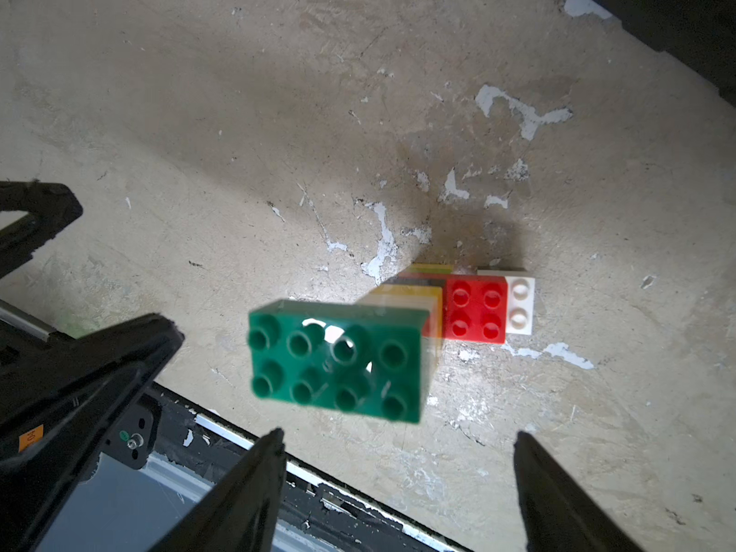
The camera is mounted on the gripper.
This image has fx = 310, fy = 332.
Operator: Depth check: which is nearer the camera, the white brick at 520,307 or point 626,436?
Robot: white brick at 520,307
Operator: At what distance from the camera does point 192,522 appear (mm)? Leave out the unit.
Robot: 67
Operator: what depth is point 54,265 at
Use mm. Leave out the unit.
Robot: 311
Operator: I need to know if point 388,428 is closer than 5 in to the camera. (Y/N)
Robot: N
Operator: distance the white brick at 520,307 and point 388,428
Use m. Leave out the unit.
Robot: 0.152
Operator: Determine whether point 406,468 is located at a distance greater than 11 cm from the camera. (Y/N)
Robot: Y
